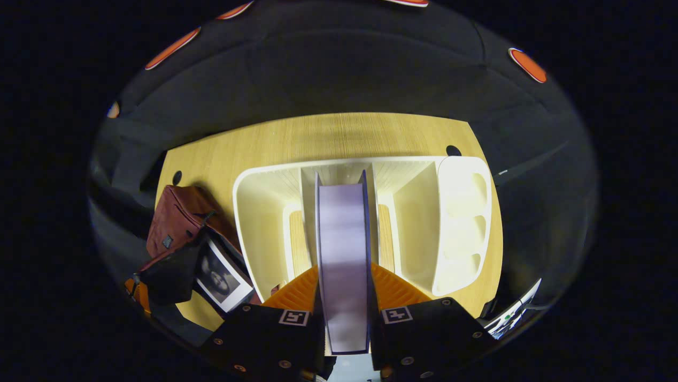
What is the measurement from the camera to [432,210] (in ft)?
0.682

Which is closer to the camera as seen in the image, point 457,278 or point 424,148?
point 457,278

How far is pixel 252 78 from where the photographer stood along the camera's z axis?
0.655 ft

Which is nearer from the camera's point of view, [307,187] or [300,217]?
[307,187]

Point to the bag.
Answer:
(175,224)

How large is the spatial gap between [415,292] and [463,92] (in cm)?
42.2

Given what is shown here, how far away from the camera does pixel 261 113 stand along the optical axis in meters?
0.358

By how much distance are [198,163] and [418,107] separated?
0.663m

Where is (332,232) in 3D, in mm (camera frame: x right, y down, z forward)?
(-5, 34, 122)

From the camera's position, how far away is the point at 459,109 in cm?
33.7

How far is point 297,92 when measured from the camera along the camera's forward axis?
0.922 ft

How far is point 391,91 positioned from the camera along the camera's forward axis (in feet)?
0.974

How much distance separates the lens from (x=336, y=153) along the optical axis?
15.80 inches

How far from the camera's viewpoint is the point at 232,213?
0.349 m

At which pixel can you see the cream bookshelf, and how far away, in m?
[461,212], 0.191 m

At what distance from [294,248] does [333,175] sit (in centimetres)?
21.0

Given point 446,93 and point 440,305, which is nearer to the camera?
point 440,305

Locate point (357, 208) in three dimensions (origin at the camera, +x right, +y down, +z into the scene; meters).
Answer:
(0.014, 0.015, 0.126)

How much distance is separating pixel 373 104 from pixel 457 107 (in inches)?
9.43
